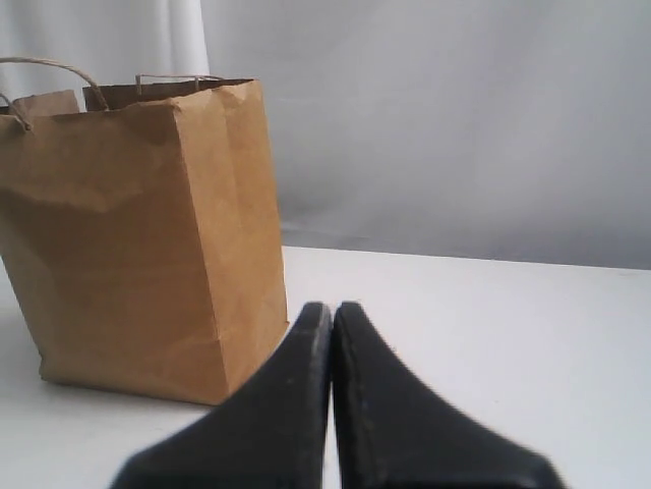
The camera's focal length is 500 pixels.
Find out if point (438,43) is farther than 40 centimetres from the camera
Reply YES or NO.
YES.
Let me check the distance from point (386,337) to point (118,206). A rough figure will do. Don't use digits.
Thirty-one centimetres.
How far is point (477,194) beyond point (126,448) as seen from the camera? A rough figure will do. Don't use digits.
Thirty-nine centimetres.
